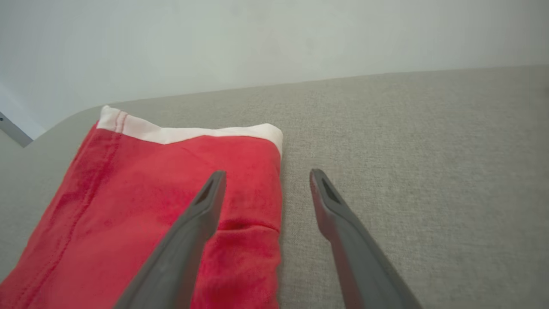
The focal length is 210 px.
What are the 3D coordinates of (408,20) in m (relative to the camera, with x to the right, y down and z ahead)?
(0.243, -0.275, 0.372)

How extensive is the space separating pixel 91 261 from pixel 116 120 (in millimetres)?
108

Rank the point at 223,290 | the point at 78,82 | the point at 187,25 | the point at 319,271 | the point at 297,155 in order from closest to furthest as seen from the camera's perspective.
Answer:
the point at 223,290 → the point at 319,271 → the point at 297,155 → the point at 187,25 → the point at 78,82

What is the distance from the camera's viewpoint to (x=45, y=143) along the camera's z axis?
0.374m

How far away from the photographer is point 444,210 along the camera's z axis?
13.6cm

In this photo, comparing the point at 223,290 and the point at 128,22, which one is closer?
the point at 223,290

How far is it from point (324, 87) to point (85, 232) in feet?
0.988

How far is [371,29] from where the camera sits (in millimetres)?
392

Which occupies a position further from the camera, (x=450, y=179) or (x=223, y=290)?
(x=450, y=179)

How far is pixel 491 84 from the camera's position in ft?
0.738

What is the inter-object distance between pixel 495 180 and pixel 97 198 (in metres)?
0.286

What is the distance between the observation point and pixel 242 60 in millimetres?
477

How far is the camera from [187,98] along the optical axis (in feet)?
1.219

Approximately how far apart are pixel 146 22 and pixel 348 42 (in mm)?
443

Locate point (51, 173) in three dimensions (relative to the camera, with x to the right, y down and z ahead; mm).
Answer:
(-319, 4, 284)

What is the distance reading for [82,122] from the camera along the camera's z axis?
0.402 metres

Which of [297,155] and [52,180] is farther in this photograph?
[52,180]

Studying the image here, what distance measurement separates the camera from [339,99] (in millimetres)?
260

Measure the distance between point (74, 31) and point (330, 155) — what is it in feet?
2.319

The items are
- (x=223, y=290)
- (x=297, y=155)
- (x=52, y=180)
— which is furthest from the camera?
(x=52, y=180)

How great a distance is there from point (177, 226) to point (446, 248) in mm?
147

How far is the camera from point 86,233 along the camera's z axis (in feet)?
0.439

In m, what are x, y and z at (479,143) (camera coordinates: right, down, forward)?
(0.167, -0.022, 0.166)
